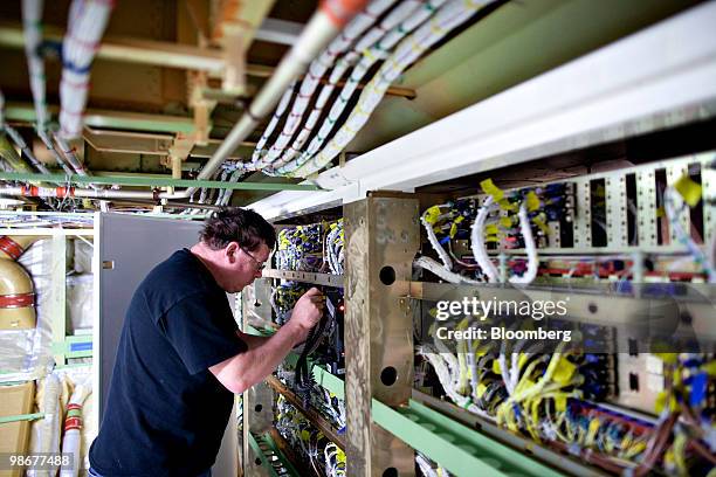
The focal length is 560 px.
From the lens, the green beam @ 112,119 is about 7.3 feet away.
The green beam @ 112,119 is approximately 0.2 feet in width.
